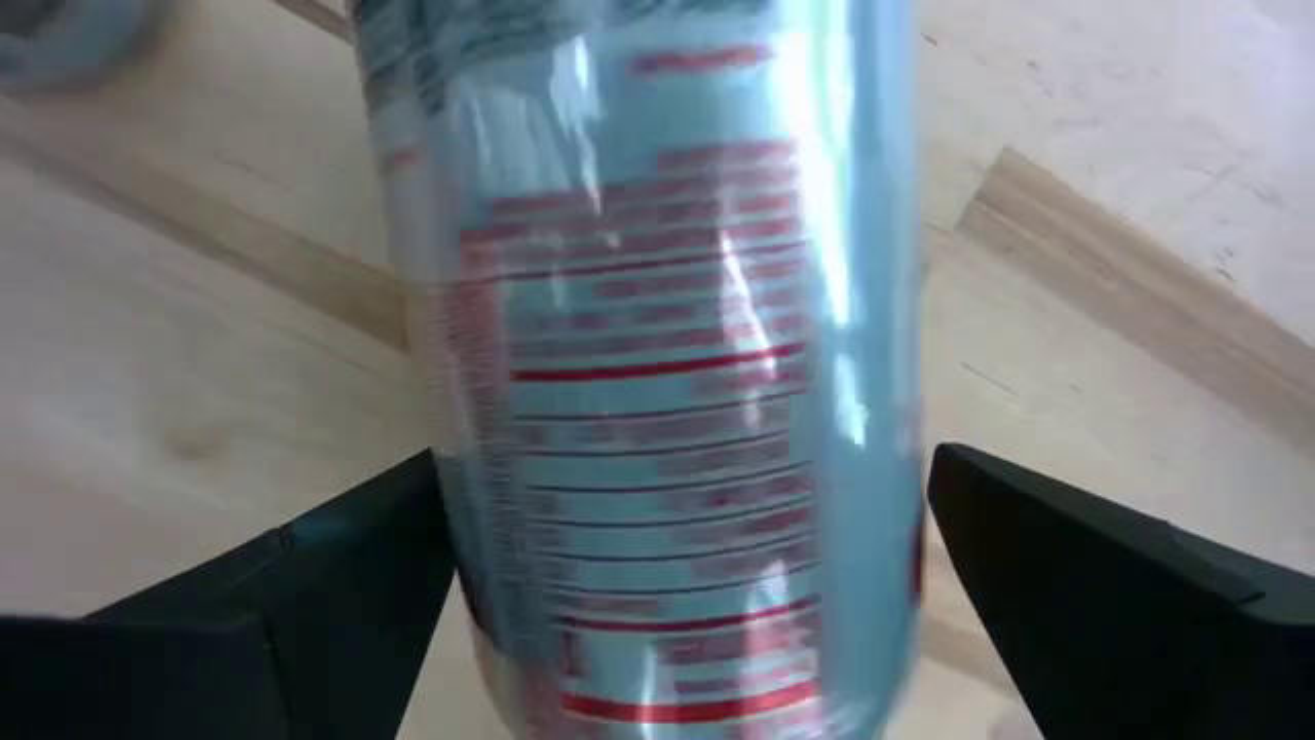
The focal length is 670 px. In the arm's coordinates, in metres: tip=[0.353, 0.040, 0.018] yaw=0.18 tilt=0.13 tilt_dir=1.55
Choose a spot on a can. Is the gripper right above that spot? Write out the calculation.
Can: at (646, 151)
Where the gripper would land: (718, 479)
Error right in the picture: about -0.012 m
Error up in the picture: about 0.049 m
Picture right, in the arm's axes = (cos(yaw), sin(yaw)) = (cos(0.18), sin(0.18)) = (0.984, 0.179)
Picture up, in the arm's axes = (-sin(yaw), cos(yaw)) = (-0.179, 0.984)
Move = error right * picture right + error up * picture up = -0.012 * (0.984, 0.179) + 0.049 * (-0.179, 0.984) = (-0.021, 0.046) m
Goal = tip + move = (0.353, 0.040) + (-0.021, 0.046) = (0.332, 0.086) m
Distance to move = sqrt((-0.021)^2 + 0.046^2) = 0.051 m
Lined up (within 0.02 m)? 0.051 >= 0.02, so no
